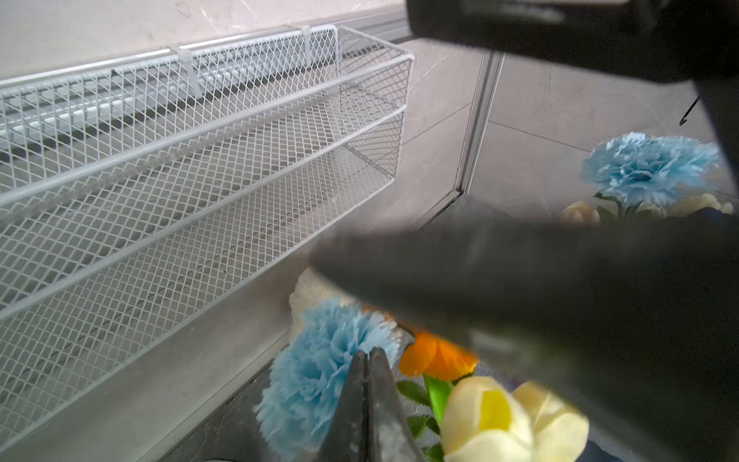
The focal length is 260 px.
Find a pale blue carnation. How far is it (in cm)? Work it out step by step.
Position in the image: (637, 167)
Endpoints: (646, 200), (652, 137)
Apparent size = √((652 − 646)² + (200 − 137)²) = 63 px
Real size ≈ 4.5 cm
Distance from the camera = focal length × real size ÷ apparent size = 260 × 4.5 ÷ 63 = 18.6 cm
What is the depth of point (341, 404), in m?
0.068
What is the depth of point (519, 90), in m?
0.561
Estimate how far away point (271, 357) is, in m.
0.453
